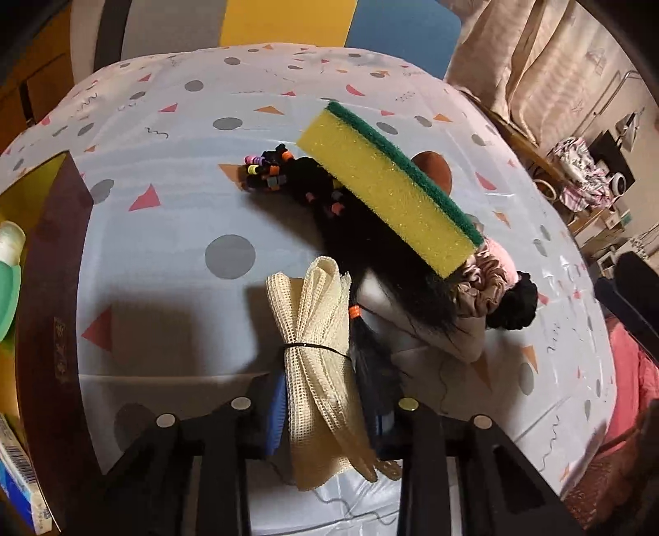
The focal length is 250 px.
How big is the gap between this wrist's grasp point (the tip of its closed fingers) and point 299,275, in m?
0.05

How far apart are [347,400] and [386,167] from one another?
0.339 ft

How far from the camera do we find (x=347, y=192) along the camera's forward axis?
0.499 feet

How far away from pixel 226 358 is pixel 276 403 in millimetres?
50

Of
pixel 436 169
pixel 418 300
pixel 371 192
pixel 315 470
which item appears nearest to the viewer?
pixel 315 470

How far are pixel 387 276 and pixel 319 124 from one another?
0.09 meters

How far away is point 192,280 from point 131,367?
62mm

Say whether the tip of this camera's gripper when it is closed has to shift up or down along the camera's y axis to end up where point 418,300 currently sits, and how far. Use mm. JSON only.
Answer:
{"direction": "up", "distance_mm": 28}

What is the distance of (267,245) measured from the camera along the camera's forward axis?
0.508 ft

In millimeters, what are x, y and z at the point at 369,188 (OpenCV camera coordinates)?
(21, -46, 110)

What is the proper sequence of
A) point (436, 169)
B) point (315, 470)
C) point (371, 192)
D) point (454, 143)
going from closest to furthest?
point (315, 470)
point (371, 192)
point (436, 169)
point (454, 143)

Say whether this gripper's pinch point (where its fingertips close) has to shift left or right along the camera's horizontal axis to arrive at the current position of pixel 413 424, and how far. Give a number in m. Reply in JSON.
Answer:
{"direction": "right", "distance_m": 0.028}

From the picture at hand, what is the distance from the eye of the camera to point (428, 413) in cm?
7.2

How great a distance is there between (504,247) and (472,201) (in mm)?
67

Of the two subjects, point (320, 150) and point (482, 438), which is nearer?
point (482, 438)

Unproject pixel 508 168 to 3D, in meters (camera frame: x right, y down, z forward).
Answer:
(0.350, -0.226, 0.344)

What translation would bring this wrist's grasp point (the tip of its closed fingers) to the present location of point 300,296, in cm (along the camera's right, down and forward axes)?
(-1.1, -3.1, -0.7)

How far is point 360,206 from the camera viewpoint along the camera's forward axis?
0.14m

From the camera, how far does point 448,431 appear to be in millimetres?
67

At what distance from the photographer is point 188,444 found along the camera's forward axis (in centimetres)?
6.1

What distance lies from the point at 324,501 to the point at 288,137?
11.16 inches

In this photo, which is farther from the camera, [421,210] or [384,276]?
[384,276]

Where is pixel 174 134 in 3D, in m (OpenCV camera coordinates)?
(-0.147, -0.152, 0.184)

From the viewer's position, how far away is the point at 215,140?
0.19m

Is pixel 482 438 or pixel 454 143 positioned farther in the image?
pixel 454 143

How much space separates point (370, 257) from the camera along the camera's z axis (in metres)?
0.15

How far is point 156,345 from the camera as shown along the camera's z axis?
0.361 ft
